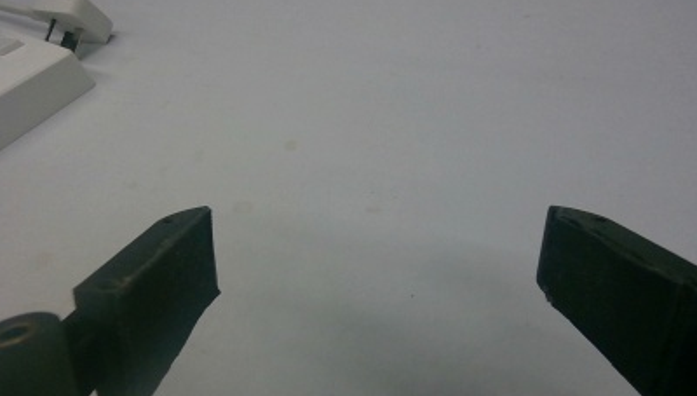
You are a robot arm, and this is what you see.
In this picture, how far from the camera is the power strip at pixel (16, 82)? No need to be exact.
20 cm, roughly.
Pixel (142, 98) and pixel (439, 327): which one is nearer to the camera?
Closer: pixel (439, 327)
Depth reading at pixel (39, 103)? No need to be exact.
It's 22 cm away.
Guess how far pixel (647, 236) is from the lens. No need to be exact.
The depth is 15 cm.
Order pixel (133, 215) and pixel (359, 42) by distance to the camera: which is closest?
Pixel (133, 215) is the nearer one.
